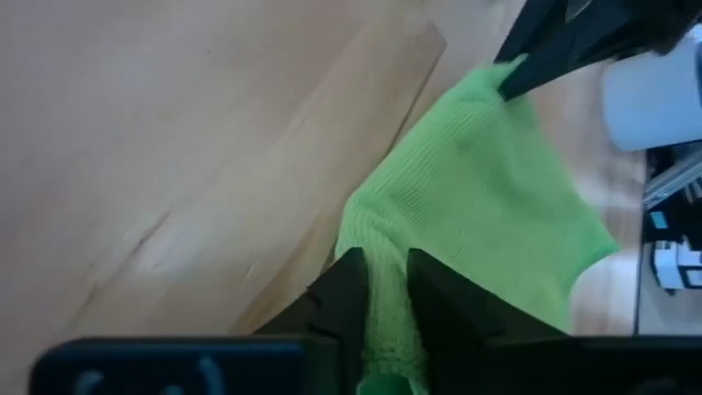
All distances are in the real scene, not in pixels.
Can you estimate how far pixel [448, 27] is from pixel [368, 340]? 0.175 metres.
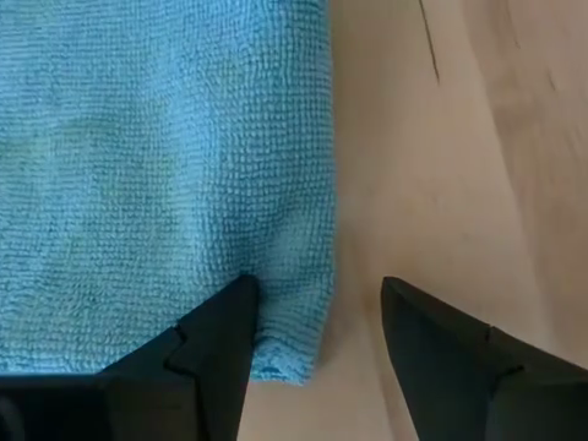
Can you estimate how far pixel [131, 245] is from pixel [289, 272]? 0.043 metres.
